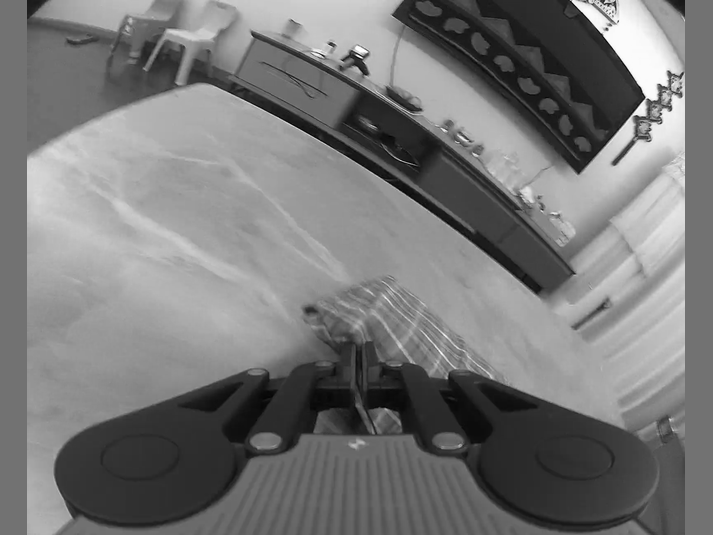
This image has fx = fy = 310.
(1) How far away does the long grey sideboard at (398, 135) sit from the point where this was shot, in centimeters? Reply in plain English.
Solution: Roughly 157cm.
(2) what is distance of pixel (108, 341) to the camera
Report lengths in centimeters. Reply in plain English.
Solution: It's 13cm away.
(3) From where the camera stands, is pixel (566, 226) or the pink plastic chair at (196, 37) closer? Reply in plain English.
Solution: Should be the pink plastic chair at (196, 37).
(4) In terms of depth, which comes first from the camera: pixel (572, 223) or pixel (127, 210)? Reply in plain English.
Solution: Going with pixel (127, 210).
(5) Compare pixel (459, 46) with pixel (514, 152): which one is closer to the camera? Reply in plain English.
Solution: Closer: pixel (459, 46)
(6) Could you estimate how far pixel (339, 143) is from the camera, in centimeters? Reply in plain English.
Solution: Roughly 145cm.
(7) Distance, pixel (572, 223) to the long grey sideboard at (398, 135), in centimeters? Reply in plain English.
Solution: roughly 140cm
